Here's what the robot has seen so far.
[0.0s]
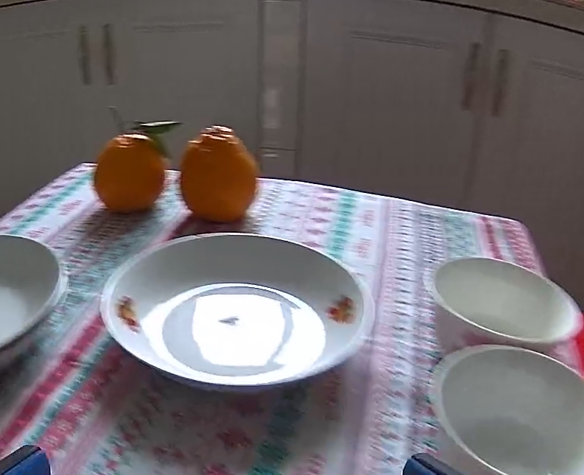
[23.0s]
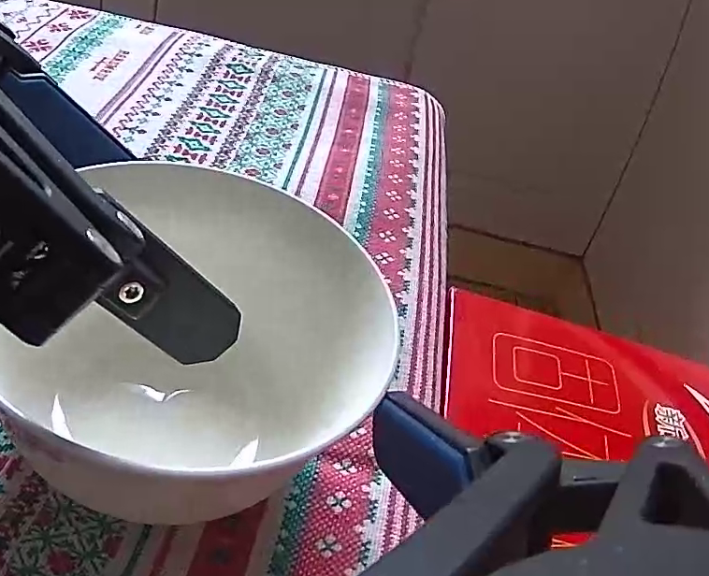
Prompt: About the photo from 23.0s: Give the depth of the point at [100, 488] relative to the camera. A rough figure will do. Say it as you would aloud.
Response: one hundred twenty millimetres

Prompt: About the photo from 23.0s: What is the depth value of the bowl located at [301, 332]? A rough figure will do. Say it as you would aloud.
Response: one hundred seventy-seven millimetres

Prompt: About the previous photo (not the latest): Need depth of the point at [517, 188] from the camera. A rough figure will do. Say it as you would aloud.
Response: one thousand one hundred thirty-nine millimetres

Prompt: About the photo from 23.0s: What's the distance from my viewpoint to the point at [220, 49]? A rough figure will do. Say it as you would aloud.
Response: three hundred ninety-two millimetres

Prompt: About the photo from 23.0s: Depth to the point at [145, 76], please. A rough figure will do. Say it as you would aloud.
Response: three hundred fifty-three millimetres

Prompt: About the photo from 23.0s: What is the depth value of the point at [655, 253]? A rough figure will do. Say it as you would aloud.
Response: nine hundred five millimetres

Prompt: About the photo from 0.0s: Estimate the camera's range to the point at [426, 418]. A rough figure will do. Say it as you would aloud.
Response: three hundred nineteen millimetres

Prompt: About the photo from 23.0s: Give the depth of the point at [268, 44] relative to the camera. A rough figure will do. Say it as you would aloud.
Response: nine hundred forty-eight millimetres

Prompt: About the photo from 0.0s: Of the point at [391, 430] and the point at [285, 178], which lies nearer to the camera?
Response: the point at [391, 430]

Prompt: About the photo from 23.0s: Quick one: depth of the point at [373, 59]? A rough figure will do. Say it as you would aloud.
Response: nine hundred fifty-eight millimetres

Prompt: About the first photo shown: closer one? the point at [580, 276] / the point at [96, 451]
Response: the point at [96, 451]

